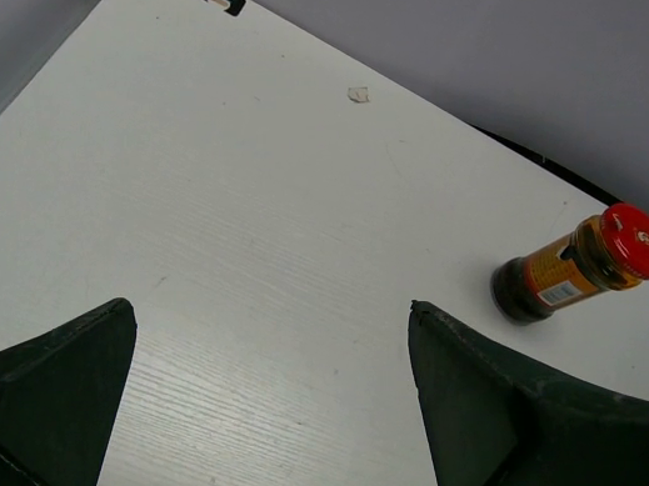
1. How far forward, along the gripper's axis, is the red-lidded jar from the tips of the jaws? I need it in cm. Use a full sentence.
The forward offset of the red-lidded jar from the gripper's fingertips along the tool axis is 16.0 centimetres.
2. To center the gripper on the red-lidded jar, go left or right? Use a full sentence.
To reach the red-lidded jar, the hand has to go right.
